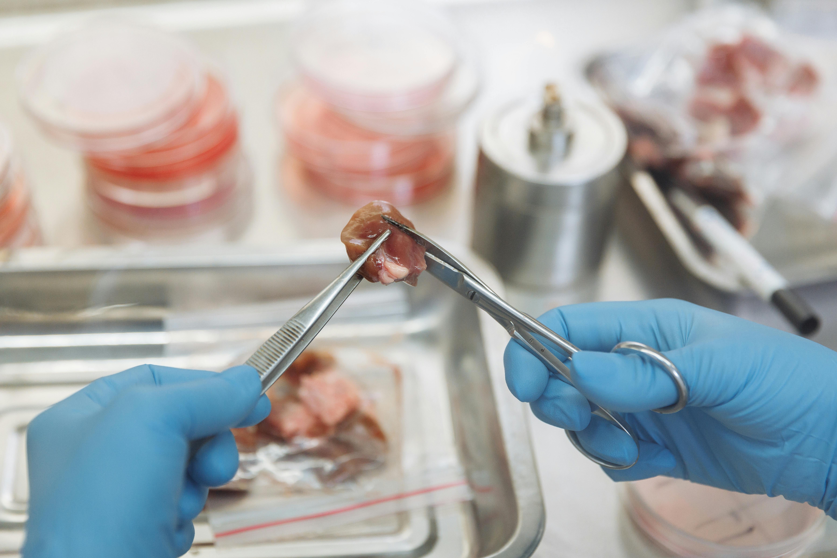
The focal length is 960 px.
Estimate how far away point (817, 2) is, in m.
0.646
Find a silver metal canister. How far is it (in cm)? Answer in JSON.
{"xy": [546, 189], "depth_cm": 45.4}
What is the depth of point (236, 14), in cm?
66.8
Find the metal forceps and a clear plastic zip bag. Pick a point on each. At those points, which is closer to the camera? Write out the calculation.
Metal forceps: pixel (536, 334), depth: about 37.0 cm
Clear plastic zip bag: pixel (340, 461), depth: about 44.1 cm
Comparison: 37.0 < 44.1
Closer: metal forceps
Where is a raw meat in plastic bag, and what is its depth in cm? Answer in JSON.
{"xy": [715, 105], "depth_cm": 56.5}
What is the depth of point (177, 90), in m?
0.505
